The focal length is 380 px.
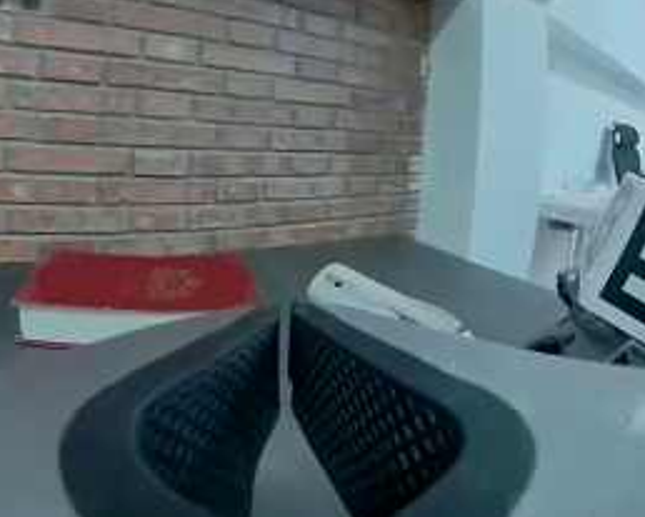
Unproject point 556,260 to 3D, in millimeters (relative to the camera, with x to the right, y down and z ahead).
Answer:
(1123, 74, 1767)

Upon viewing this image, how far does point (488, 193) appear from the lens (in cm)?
108.9

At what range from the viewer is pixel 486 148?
1.027 m

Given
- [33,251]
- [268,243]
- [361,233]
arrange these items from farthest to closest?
[361,233] > [268,243] > [33,251]

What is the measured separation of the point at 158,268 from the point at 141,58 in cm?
43.6

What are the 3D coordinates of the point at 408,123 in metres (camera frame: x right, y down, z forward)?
(0.271, -0.397, 1.096)

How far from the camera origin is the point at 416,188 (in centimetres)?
119.8

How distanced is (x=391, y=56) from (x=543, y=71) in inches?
23.40

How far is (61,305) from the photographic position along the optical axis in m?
0.386

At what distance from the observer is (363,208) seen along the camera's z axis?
1091 millimetres

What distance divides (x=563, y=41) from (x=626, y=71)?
845mm

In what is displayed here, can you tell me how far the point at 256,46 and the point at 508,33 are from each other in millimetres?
793

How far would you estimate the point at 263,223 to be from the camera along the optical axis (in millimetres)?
921

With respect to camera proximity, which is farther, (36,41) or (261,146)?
(261,146)

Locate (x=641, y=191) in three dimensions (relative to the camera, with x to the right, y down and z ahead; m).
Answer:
(0.157, -0.020, 0.160)

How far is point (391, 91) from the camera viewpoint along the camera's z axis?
1.014 meters

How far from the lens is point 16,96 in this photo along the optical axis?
52.9 cm

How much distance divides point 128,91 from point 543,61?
1.303m

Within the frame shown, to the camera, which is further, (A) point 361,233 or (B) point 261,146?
(A) point 361,233

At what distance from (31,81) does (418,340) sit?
78.0cm

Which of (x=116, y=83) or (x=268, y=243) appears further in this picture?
(x=268, y=243)

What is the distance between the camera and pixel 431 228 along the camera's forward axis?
1213 mm

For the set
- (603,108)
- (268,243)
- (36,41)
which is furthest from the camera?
(603,108)
